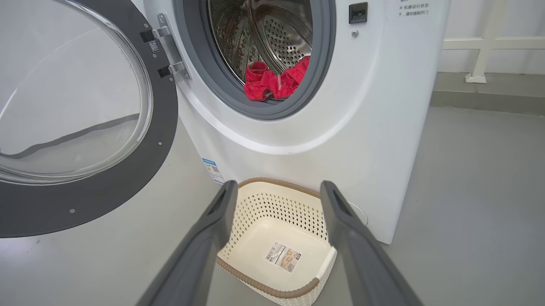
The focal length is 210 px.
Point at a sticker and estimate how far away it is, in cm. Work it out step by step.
Pixel: (282, 256)
Edges: (269, 249), (296, 263)
Apparent size = √((296 - 269)² + (263 - 249)²) = 30 px
Physical size ≈ 7.4 cm
Depth = focal length · physical size / apparent size = 210 · 7.4 / 30 = 51.8 cm
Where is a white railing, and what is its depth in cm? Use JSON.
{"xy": [489, 43], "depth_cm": 76.6}
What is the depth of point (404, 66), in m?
0.250
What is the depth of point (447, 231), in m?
0.474
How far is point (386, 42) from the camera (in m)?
0.247
